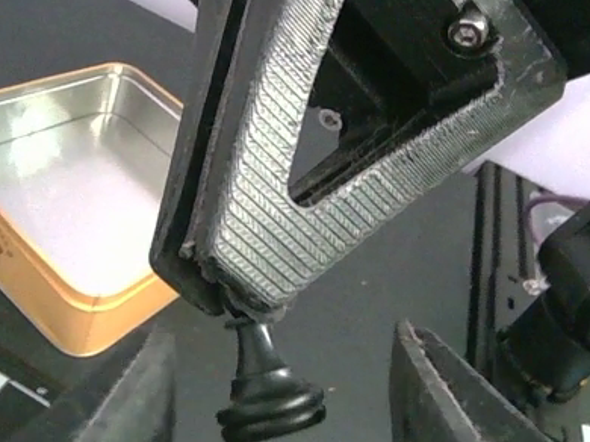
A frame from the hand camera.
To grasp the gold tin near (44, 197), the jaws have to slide left.
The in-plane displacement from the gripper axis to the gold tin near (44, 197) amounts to 17.5 centimeters to the left and 14.0 centimeters down.
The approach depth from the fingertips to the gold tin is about 29.6 centimeters.
